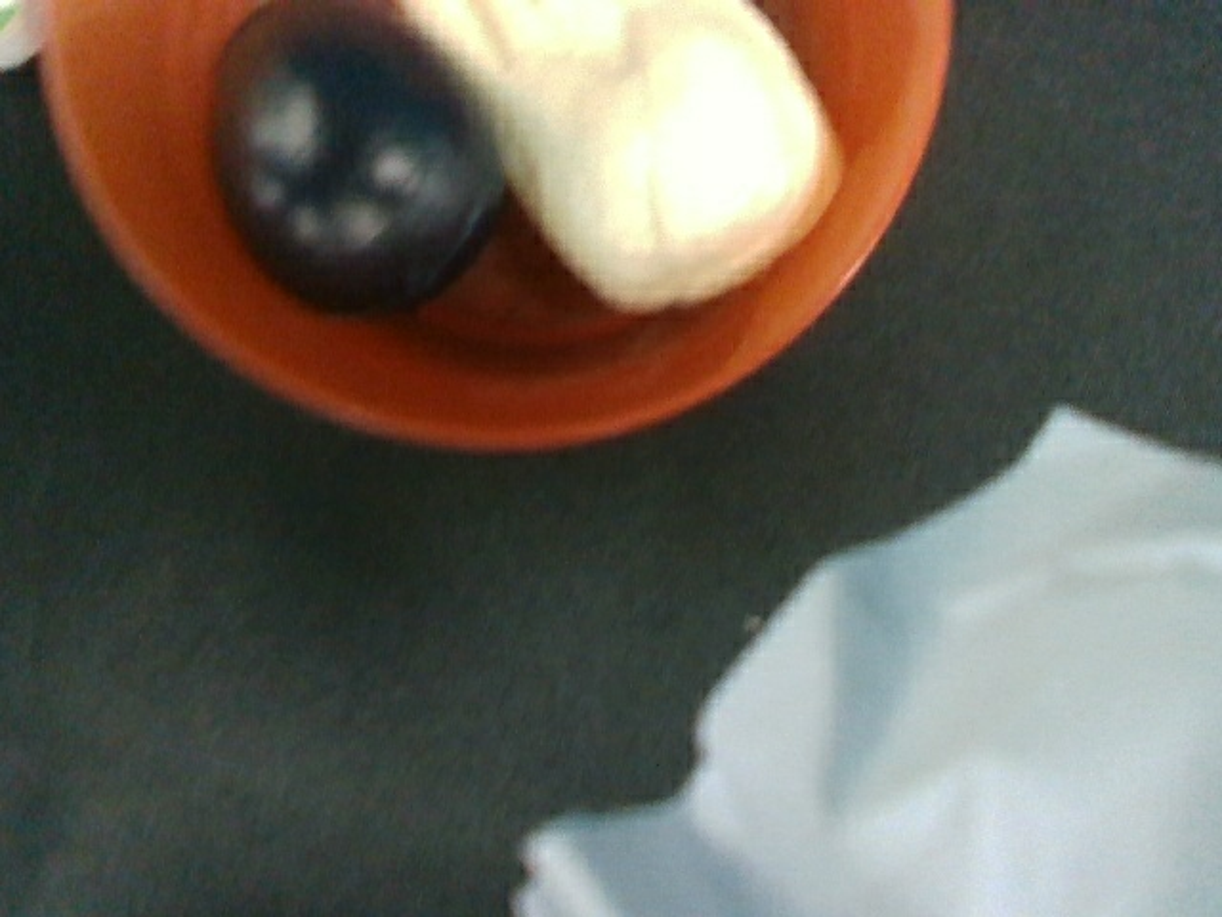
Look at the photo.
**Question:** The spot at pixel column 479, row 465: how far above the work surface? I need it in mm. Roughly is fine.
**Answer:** It's 0mm up.

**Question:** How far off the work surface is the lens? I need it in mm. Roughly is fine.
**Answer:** The camera is at 201mm.

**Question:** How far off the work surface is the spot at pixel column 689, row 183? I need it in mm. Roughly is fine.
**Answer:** Its height is 34mm.

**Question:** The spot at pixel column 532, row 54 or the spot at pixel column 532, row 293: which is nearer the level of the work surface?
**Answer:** It's the spot at pixel column 532, row 293.

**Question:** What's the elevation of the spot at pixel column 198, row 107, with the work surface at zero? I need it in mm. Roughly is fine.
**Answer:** Its height is 21mm.

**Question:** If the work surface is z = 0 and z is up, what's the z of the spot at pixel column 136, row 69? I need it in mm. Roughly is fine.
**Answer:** It's 29mm up.

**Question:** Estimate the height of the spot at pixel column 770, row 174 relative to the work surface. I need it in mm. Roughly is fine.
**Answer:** It's 34mm up.

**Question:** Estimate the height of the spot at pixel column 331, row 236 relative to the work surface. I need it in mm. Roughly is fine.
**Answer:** Its height is 37mm.

